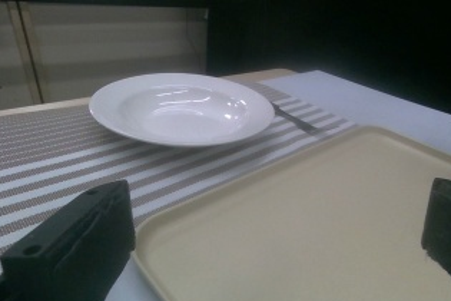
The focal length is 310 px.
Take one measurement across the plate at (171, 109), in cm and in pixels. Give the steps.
Real size ≈ 20.8 cm
Edge pixels: (90, 109), (272, 109)
Size in the image = 272 − 90 = 182 px
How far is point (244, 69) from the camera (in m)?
1.49
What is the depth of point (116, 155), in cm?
32.4
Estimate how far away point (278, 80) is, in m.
0.61
